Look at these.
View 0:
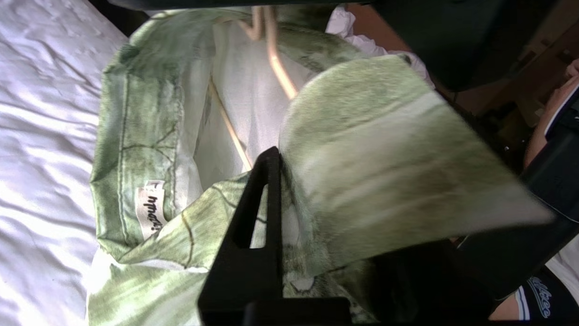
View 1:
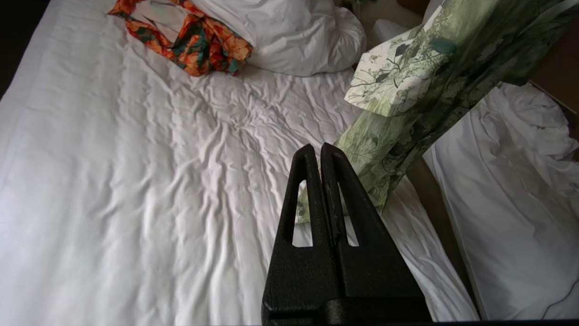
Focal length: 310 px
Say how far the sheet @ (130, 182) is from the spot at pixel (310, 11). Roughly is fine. 85 centimetres.
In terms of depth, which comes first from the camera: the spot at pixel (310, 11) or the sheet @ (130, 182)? The sheet @ (130, 182).
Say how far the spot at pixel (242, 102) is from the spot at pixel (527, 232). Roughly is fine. 124 centimetres.
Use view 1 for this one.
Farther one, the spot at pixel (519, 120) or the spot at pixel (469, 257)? The spot at pixel (519, 120).
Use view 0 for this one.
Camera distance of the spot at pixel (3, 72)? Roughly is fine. 55 centimetres.
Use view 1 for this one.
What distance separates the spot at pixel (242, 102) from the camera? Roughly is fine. 99 centimetres.
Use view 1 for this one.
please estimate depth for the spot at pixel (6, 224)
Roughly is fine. 52 centimetres.
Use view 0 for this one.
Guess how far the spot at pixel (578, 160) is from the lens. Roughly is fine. 28 centimetres.
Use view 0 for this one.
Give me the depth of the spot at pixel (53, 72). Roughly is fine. 60 centimetres.
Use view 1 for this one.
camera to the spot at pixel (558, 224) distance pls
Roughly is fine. 124 centimetres.
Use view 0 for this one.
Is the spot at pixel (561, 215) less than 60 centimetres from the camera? Yes.
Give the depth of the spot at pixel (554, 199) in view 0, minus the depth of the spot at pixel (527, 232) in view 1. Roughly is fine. -93 centimetres.
